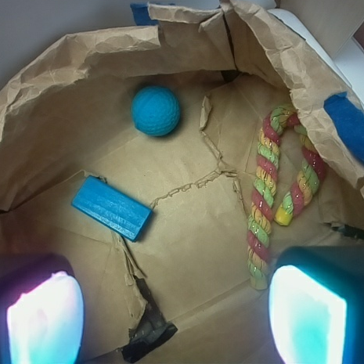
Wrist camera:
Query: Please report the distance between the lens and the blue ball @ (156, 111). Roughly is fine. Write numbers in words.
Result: eight inches
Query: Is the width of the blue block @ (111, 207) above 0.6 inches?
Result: yes
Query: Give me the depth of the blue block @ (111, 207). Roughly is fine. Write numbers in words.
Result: eight inches
